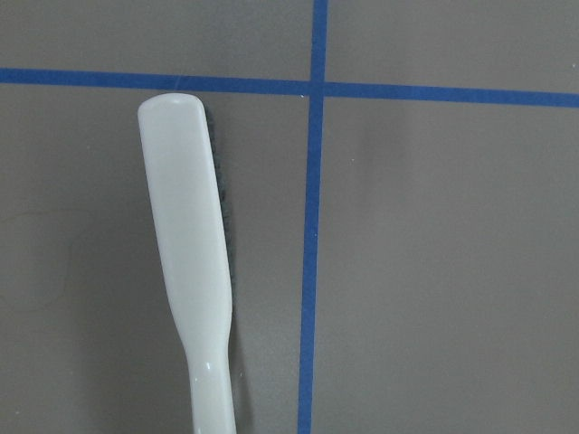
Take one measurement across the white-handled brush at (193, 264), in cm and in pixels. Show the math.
True size ≈ 4.3 cm
Edges: (162, 269), (227, 259)
Size in the image = sqrt((227 - 162)^2 + (269 - 259)^2) = 66 px
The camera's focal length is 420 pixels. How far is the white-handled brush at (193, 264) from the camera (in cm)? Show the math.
Depth = focal length * true size / size in the image = 420 * 4.3 / 66 = 27.4 cm
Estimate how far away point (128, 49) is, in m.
0.284
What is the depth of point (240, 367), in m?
0.309
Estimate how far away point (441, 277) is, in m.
0.312
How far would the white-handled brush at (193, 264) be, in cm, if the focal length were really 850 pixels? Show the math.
Depth = focal length * true size / size in the image = 850 * 4.3 / 66 = 55.4 cm
